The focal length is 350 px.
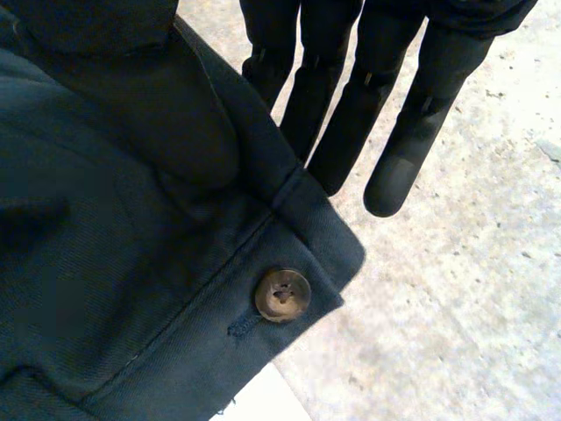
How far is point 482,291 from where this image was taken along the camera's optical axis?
530mm

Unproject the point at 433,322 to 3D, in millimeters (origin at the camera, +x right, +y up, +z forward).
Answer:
(249, -184, 549)

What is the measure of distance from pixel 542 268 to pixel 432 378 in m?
0.236

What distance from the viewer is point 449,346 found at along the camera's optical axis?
1.775 ft

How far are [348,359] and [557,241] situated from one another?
1.206 ft

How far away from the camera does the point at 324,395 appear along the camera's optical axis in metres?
0.596

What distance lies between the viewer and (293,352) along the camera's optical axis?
24.19 inches

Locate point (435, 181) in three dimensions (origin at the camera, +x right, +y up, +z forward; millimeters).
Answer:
(254, 43, 554)

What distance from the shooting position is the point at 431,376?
54.7 cm

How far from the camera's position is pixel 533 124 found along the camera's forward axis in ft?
1.691

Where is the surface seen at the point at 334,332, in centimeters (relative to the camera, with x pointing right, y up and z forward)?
(9.8, -21.6, 59.5)

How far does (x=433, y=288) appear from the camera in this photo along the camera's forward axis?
550 mm

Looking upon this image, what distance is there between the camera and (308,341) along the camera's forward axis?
60.7 cm

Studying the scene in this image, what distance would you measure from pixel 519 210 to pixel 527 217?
1.4 cm

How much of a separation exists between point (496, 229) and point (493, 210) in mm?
30

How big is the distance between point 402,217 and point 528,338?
0.251 meters

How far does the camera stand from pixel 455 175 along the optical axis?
545mm

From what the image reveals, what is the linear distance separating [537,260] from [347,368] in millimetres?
341
